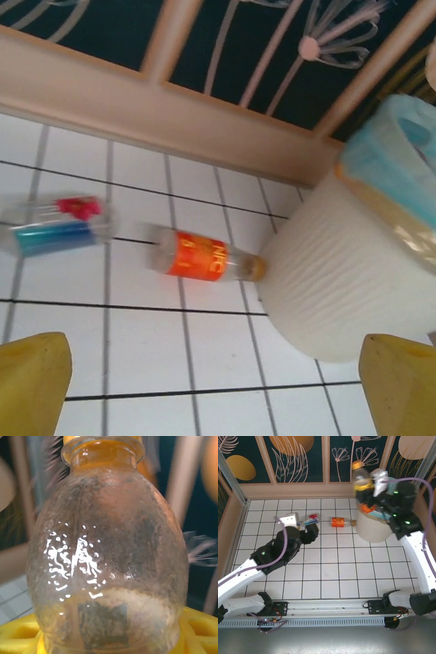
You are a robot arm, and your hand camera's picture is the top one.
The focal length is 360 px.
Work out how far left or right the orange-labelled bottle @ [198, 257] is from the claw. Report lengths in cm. 1.8 cm left, approximately.
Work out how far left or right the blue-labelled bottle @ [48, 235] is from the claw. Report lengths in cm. 19.1 cm left, approximately.
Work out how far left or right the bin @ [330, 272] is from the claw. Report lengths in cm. 13.6 cm right, approximately.
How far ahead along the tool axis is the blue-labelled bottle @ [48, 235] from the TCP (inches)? 11.7 in from the fingertips.
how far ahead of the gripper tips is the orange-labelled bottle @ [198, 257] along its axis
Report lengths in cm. Looks like 32.1 cm.
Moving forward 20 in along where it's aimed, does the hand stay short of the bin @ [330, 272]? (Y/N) N
